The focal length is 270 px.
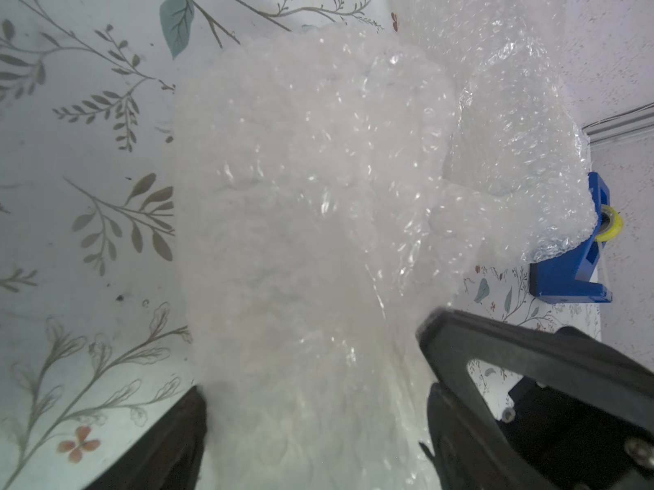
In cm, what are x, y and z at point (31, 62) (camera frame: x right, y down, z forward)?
(-12.0, -7.0, 11.0)

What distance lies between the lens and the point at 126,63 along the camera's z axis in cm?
12.7

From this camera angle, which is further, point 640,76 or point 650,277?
point 650,277

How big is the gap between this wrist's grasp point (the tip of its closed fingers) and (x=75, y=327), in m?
0.104

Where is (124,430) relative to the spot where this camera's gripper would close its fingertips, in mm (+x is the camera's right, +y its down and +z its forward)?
(-85, 24, 20)

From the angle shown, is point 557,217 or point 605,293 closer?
point 557,217

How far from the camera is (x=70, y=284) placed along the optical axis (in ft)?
0.364

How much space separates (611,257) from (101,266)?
834 mm

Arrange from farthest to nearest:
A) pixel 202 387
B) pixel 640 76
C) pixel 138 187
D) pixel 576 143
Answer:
pixel 640 76 > pixel 576 143 > pixel 138 187 > pixel 202 387

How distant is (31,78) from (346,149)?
13.3 centimetres

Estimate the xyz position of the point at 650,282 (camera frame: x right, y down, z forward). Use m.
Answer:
(0.629, 0.068, 0.532)

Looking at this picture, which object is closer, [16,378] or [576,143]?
[16,378]

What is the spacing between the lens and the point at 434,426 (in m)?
0.093

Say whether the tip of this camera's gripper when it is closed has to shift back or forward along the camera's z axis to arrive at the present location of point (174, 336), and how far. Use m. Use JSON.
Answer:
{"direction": "forward", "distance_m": 0.032}

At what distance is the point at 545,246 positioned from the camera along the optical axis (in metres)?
0.199

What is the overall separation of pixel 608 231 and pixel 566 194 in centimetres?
21.4

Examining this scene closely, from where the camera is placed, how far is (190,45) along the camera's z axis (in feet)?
0.469

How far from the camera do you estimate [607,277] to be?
573mm

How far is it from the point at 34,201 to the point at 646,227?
87.0 centimetres

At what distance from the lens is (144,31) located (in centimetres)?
13.2

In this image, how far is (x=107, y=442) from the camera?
4.42 inches

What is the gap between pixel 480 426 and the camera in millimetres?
71

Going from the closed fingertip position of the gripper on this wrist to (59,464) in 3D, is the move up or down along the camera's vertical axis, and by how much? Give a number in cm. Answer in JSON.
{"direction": "down", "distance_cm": 2.9}

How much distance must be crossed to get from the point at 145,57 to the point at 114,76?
0.057 ft

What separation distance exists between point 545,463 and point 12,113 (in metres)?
0.229

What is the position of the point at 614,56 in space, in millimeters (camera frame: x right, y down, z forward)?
(481, -293, 454)

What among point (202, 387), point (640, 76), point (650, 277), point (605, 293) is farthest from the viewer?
point (650, 277)
